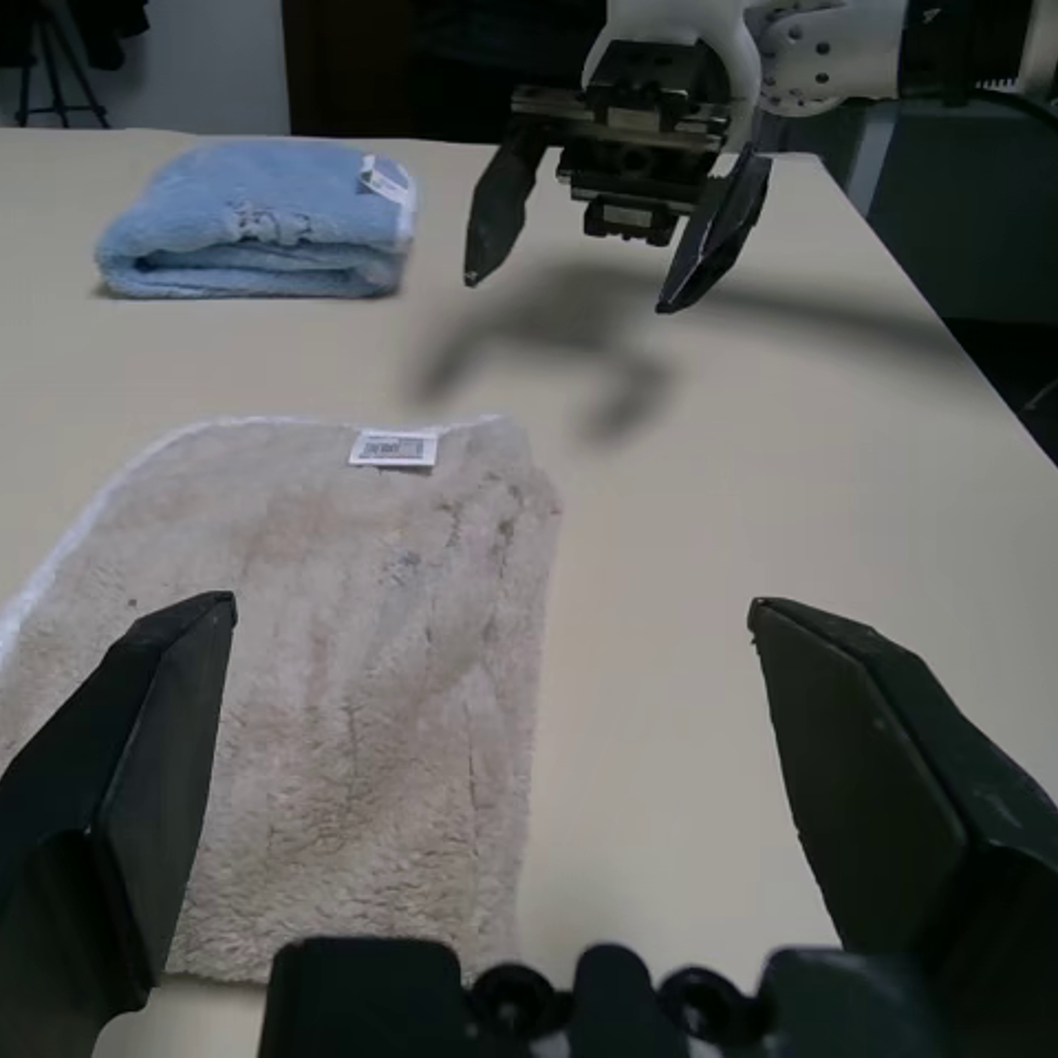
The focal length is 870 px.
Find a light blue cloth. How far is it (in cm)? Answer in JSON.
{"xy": [258, 219], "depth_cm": 42.7}
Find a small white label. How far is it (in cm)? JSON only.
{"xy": [375, 450], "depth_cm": 25.9}
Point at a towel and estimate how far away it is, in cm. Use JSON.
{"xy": [371, 772], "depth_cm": 18.0}
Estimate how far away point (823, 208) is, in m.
0.566
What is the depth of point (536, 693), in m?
0.223
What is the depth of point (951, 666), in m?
0.235
